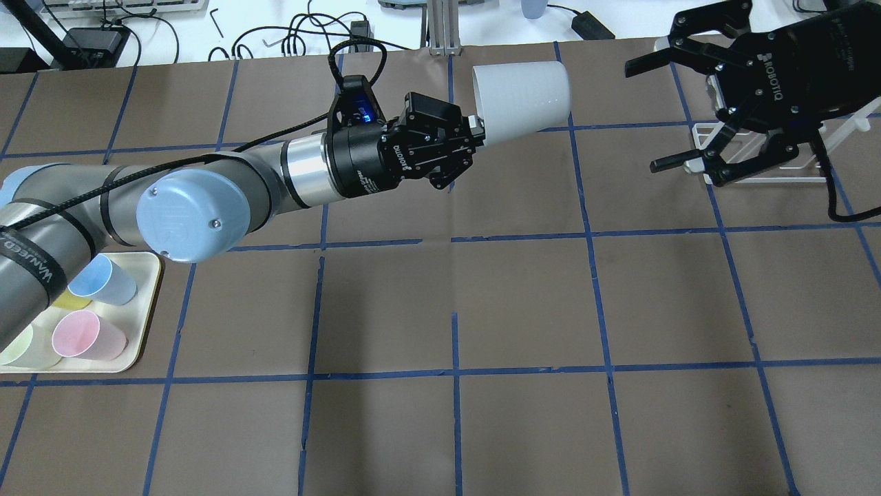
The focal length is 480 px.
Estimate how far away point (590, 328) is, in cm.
80.4
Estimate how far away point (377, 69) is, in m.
1.057
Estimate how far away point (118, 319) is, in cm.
85.0
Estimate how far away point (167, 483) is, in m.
0.741
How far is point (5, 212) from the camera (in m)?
0.376
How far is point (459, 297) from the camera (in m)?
0.836
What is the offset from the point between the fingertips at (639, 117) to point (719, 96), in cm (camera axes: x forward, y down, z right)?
-2.7, -1.0, 5.5
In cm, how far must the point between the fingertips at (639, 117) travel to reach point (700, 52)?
6.7
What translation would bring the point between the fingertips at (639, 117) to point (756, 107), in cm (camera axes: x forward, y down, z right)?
-4.4, 0.4, 7.4
